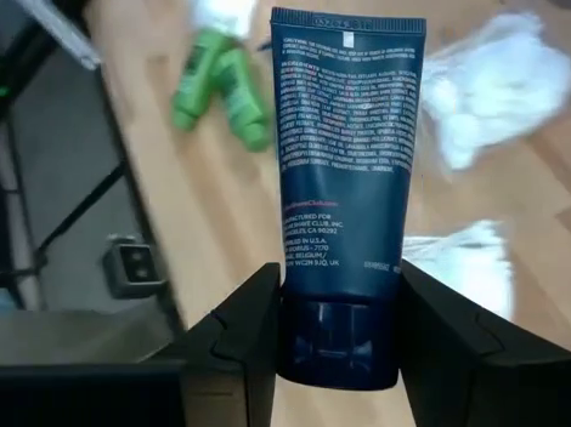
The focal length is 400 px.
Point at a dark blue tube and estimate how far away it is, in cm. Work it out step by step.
Position in the image: (340, 144)
Edge pixels: (281, 196), (406, 206)
Apparent span = sqrt((406 - 281)**2 + (206 - 196)**2) = 125 px
Actual span ~ 3.0 cm
Distance = focal length * actual span / apparent span = 400 * 3.0 / 125 = 9.6 cm
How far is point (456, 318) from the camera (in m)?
0.07
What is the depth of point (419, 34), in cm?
9.7
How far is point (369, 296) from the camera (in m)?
0.09
